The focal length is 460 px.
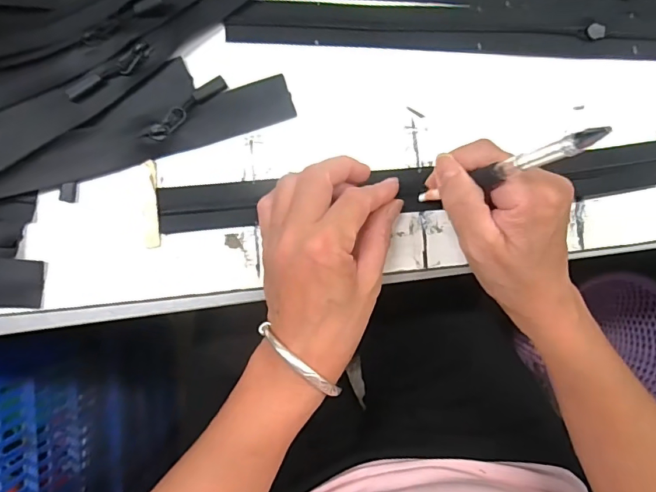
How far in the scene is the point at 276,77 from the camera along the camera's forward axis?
323 mm

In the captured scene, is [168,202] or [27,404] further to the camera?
[27,404]

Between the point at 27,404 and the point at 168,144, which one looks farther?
the point at 27,404

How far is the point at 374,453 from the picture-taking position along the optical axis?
1.335 ft

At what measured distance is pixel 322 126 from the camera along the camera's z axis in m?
0.321

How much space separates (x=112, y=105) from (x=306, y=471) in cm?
32.2

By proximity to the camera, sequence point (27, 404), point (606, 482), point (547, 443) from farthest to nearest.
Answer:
point (27, 404) → point (547, 443) → point (606, 482)

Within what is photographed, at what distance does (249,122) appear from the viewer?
32.3cm

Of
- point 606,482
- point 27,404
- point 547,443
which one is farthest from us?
point 27,404

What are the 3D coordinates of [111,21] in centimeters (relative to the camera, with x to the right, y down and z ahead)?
(-14.3, -15.0, 31.9)

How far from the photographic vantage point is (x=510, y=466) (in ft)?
1.264

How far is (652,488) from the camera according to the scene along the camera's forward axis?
11.06 inches

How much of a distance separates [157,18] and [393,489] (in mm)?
371

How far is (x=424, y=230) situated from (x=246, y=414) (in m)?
0.165

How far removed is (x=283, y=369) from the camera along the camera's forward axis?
0.280m

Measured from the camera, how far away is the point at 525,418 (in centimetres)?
41.0

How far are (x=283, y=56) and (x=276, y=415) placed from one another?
0.775 feet

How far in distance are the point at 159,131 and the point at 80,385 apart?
0.542 m

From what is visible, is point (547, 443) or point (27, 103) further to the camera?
point (547, 443)

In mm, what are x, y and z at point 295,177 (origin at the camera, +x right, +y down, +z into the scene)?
(-19, -42, 287)

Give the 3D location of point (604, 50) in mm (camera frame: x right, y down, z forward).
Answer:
(200, -141, 314)

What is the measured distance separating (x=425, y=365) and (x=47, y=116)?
0.377 m

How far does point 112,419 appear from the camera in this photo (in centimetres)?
75.5
